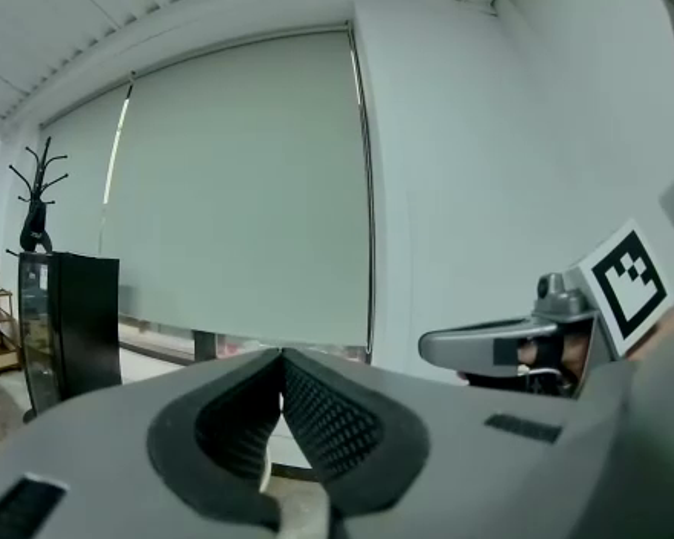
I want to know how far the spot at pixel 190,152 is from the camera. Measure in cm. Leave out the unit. 109.2
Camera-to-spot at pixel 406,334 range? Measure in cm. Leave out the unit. 97.7
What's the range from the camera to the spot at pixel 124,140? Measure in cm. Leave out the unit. 107.1
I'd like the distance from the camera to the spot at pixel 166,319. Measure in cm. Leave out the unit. 111.8
